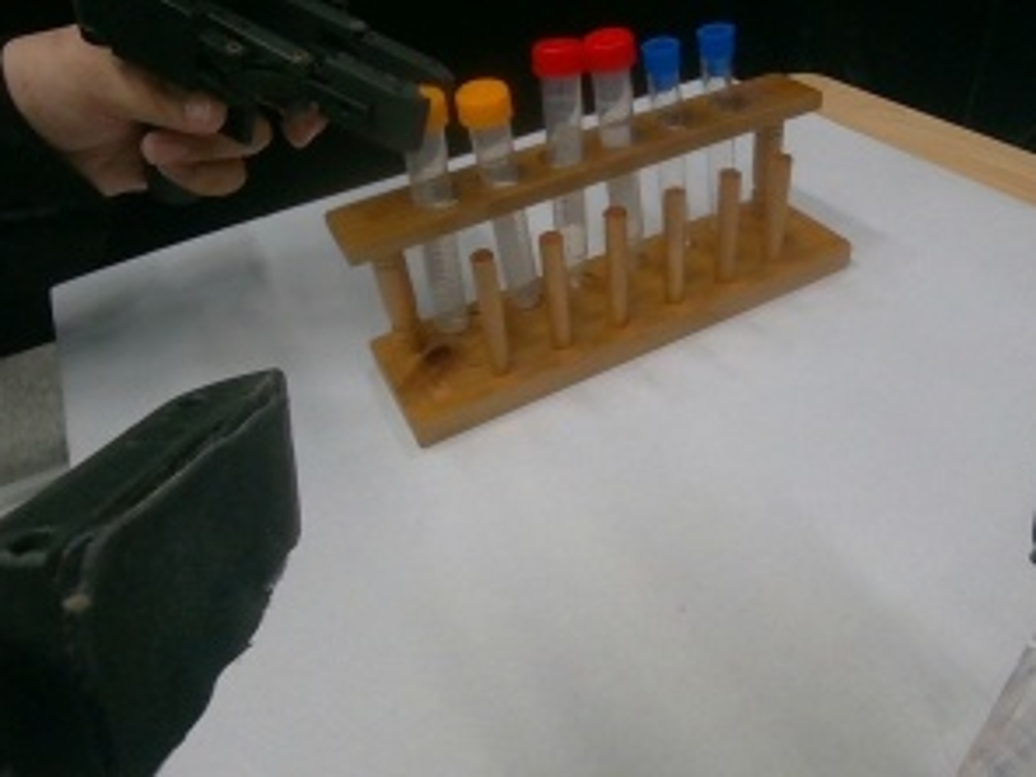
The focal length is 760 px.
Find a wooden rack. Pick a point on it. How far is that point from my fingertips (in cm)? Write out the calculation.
Where the fingertips would meet: at (646, 400), depth ≈ 11.2 cm
Wooden rack: at (705, 274), depth ≈ 38.1 cm
Ahead = object depth − fingertip depth = 38.1 − 11.2 = 26.9 cm
Right of the fingertips ≈ 5.0 cm
Down from the fingertips ≈ -4.7 cm
Straight-line distance = √(ahead² + right² + down²) = √(26.9² + 5.0² + (-4.7)²) = 27.8 cm
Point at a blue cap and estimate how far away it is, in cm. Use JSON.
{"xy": [663, 47], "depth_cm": 33.7}
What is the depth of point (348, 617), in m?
0.264
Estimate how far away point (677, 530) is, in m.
0.282
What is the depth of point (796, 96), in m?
0.370
